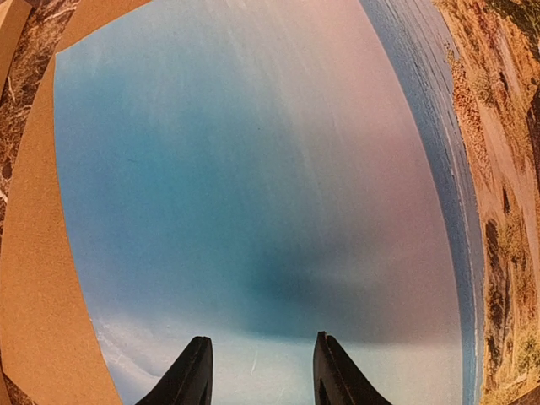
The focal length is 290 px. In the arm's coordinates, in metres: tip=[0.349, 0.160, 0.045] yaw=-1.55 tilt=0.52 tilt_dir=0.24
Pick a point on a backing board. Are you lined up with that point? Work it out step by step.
Backing board: pixel (25, 279)
Spot straight below the gripper: (272, 321)
Error right in the picture ≈ -0.171 m
Error up in the picture ≈ 0.004 m
Picture right, in the arm's axes = (cos(yaw), sin(yaw)) = (cos(-1.55), sin(-1.55)) = (0.021, -1.000)
Picture up, in the arm's axes = (-sin(yaw), cos(yaw)) = (1.000, 0.021)
Move = error right * picture right + error up * picture up = -0.171 * (0.021, -1.000) + 0.004 * (1.000, 0.021) = (0.000, 0.171) m
New position = tip + move = (0.349, 0.160) + (0.000, 0.171) = (0.349, 0.331) m
Length of the move = sqrt(0.000^2 + 0.171^2) = 0.171 m
Lined up (within 0.02 m)? 0.171 >= 0.02, so no
